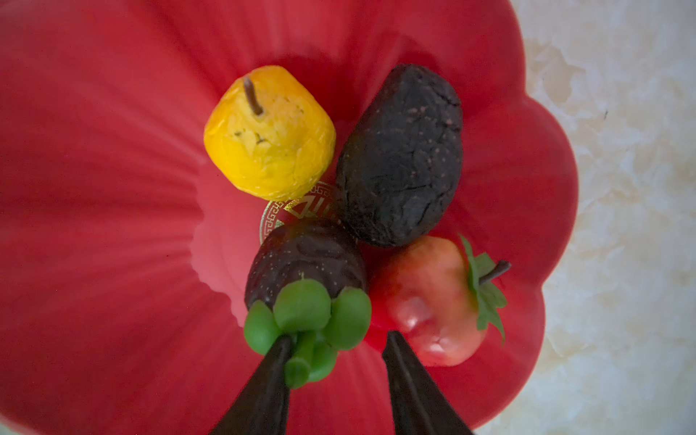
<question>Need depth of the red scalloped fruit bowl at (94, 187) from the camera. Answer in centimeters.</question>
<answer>10.1</answer>
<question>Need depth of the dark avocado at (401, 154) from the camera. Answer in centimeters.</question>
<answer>9.7</answer>
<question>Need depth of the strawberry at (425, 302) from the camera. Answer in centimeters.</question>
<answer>11.1</answer>
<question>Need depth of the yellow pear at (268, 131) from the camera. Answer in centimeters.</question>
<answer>8.3</answer>
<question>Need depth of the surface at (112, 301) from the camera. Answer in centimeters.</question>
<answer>11.2</answer>
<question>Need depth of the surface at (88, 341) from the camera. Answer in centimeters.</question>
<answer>10.5</answer>
